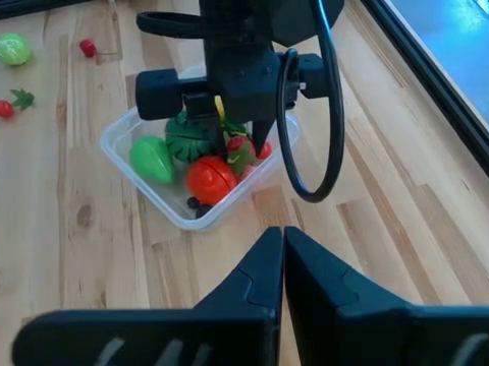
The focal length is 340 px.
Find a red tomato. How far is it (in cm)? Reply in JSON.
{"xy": [210, 176], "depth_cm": 35.0}
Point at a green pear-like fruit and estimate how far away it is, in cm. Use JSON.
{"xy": [151, 158], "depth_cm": 37.6}
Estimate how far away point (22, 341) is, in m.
0.038
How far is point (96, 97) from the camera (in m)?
0.478
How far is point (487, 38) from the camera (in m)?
1.600
